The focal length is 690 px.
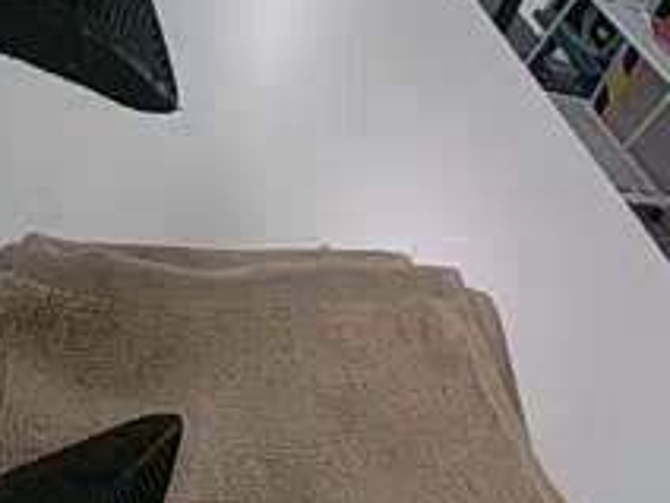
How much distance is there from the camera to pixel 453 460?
25.9 cm

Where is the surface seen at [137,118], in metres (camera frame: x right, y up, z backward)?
(-0.098, 0.067, -0.367)

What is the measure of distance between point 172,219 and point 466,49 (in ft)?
1.139

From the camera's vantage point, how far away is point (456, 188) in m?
0.423

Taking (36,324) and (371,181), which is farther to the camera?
(371,181)

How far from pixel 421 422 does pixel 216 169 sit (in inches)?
6.70

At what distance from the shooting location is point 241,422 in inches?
9.85

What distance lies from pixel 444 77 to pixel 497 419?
1.048ft

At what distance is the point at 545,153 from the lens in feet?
1.621

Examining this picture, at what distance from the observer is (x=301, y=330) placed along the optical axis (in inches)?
10.97

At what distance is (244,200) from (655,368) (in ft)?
0.796

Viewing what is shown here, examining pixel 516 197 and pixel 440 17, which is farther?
pixel 440 17

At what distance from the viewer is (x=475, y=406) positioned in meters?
0.276

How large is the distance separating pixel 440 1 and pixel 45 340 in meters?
0.498

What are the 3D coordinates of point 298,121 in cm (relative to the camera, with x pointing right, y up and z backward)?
(-2.0, 7.6, -41.4)

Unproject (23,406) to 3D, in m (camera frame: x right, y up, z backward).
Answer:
(-0.098, -0.050, -0.236)

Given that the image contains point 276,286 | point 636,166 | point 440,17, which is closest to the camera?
point 276,286

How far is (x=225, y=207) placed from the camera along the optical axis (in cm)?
34.2

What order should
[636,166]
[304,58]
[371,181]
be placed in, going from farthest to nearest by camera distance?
1. [636,166]
2. [304,58]
3. [371,181]

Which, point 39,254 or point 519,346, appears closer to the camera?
point 39,254

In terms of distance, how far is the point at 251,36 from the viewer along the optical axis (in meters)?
0.463

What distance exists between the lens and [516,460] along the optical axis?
0.867 ft

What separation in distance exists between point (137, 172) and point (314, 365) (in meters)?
0.134
